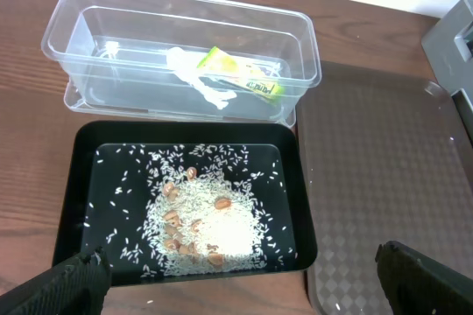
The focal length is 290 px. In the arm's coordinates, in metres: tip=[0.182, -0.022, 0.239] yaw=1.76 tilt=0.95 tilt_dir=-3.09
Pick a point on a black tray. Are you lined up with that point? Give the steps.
Black tray: at (269, 139)
Spot straight below the gripper: (195, 290)
Error right in the picture ≈ 0.086 m
Error up in the picture ≈ 0.196 m
Picture right, in the arm's axes = (cos(yaw), sin(yaw)) = (cos(1.76), sin(1.76)) = (-0.188, 0.982)
Picture up, in the arm's axes = (-sin(yaw), cos(yaw)) = (-0.982, -0.188)
Move = error right × picture right + error up × picture up = 0.086 × (-0.188, 0.982) + 0.196 × (-0.982, -0.188) = (-0.209, 0.048) m
Goal = tip + move = (0.182, -0.022) + (-0.209, 0.048) = (-0.027, 0.026) m
Distance to move = √((-0.209)² + 0.048²) = 0.214 m
Lined up (within 0.02 m)? 0.214 ≥ 0.02, so no
